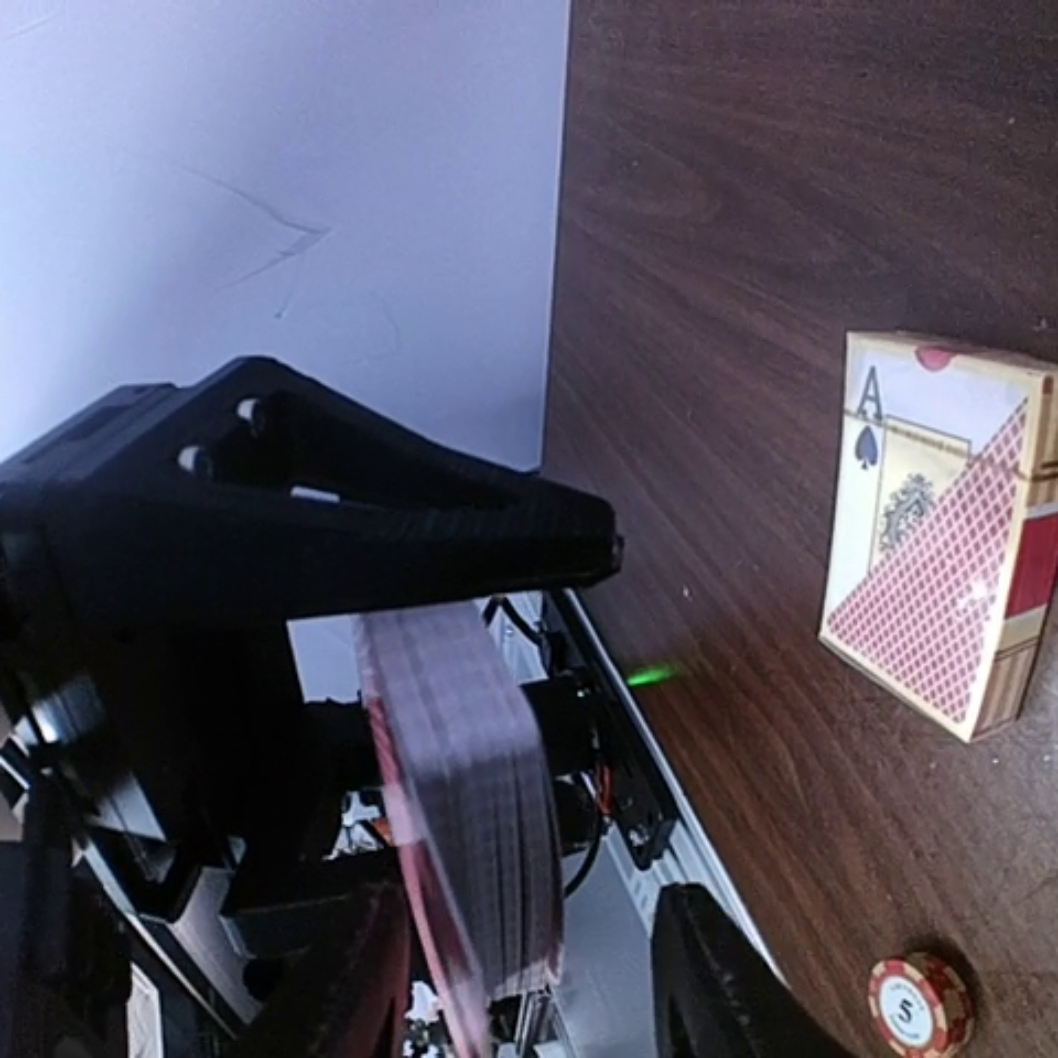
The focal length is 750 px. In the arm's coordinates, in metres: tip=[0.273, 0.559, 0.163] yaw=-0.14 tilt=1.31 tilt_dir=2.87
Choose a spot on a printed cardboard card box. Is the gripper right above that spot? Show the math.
Printed cardboard card box: at (948, 530)
Where the gripper would land: (529, 923)
Offset right in the picture ≈ -0.050 m, after correcting for the viewing angle (in raw pixels, the point is right of the landing spot)
Offset up in the picture ≈ 0.030 m
Picture right, in the arm's axes = (cos(yaw), sin(yaw)) = (cos(-0.14), sin(-0.14)) = (0.990, -0.140)
Picture up, in the arm's axes = (-sin(yaw), cos(yaw)) = (0.140, 0.990)
Move = offset right × picture right + offset up × picture up = -0.050 × (0.990, -0.140) + 0.030 × (0.140, 0.990) = (-0.045, 0.037) m
Target = tip + move = (0.273, 0.559) + (-0.045, 0.037) = (0.228, 0.596) m
Length of the move = √((-0.045)² + 0.037²) = 0.058 m
Lined up (within 0.02 m)? 0.058 ≥ 0.02, so no
